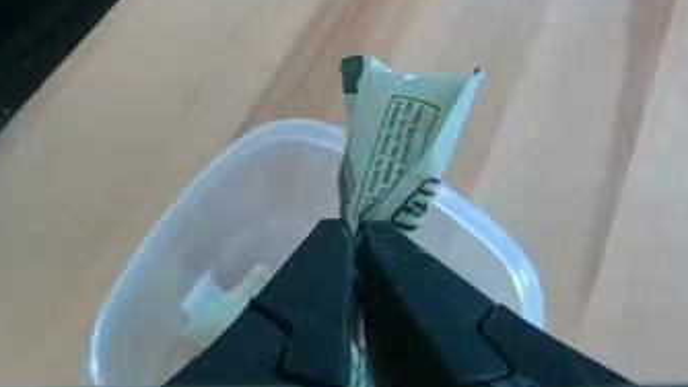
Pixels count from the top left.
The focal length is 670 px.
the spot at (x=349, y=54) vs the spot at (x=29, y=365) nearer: spot at (x=29, y=365)
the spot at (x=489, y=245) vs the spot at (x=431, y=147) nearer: spot at (x=431, y=147)
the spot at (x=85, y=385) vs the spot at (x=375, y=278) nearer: spot at (x=375, y=278)
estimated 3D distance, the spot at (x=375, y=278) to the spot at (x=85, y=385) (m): 0.121
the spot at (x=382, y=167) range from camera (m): 0.110
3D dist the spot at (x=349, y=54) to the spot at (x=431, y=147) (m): 0.139
